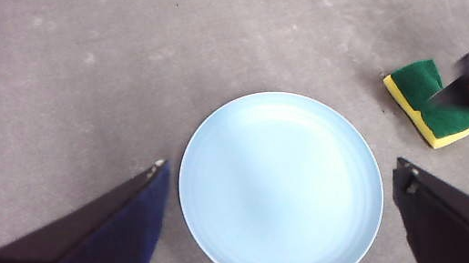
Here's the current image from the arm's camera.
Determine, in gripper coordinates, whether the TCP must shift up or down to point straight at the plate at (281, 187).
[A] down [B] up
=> [A] down
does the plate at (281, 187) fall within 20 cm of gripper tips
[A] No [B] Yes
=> [A] No
